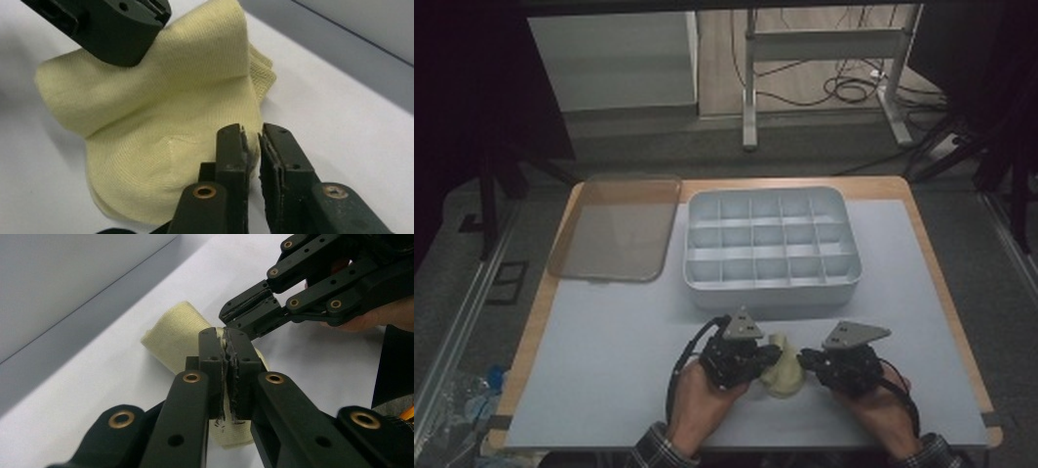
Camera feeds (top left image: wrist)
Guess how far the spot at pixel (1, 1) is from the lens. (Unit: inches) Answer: It's 8.6 inches away.
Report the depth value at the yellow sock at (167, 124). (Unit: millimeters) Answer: Close to 108 millimeters.
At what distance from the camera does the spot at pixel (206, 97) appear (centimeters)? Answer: Its depth is about 10.7 centimeters.
